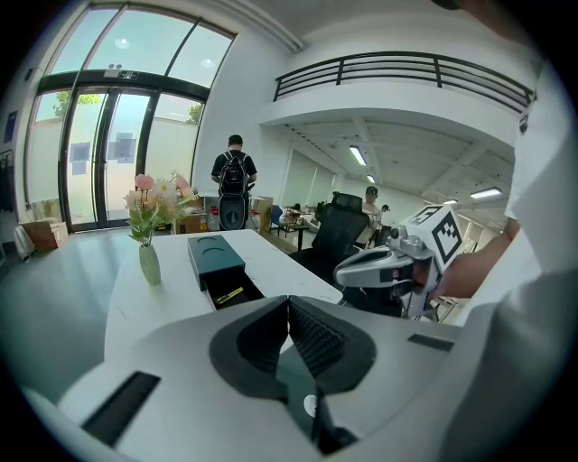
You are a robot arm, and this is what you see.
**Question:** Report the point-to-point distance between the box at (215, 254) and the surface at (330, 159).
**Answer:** 570 cm

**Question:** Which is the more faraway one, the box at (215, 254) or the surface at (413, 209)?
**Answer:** the surface at (413, 209)

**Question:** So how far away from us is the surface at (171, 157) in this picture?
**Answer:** 190 cm

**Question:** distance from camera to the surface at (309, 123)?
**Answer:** 266 cm

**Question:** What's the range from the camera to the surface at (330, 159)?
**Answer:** 495 cm

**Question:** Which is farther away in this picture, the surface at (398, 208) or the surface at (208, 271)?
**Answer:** the surface at (398, 208)

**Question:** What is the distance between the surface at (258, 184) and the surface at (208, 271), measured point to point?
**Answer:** 319 cm

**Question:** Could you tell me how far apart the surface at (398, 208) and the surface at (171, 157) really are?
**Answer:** 687 cm

